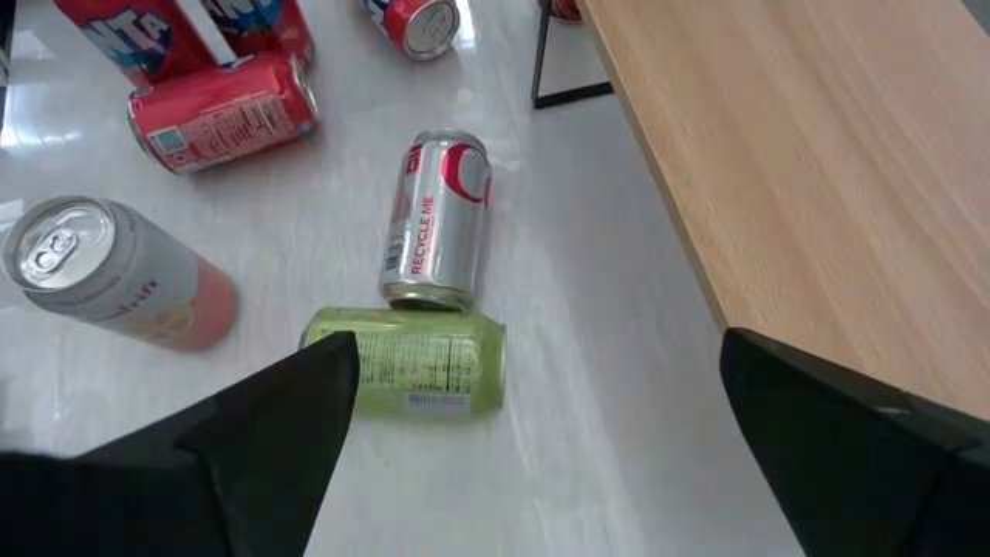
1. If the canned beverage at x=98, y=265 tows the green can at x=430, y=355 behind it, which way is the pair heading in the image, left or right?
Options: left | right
left
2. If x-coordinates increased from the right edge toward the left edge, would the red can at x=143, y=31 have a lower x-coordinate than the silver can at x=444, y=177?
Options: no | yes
no
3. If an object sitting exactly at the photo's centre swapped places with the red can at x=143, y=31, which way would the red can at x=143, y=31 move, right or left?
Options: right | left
right
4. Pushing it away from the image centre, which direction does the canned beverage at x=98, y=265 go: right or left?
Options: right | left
left
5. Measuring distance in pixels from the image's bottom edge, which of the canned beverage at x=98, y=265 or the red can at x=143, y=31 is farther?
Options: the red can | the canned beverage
the red can
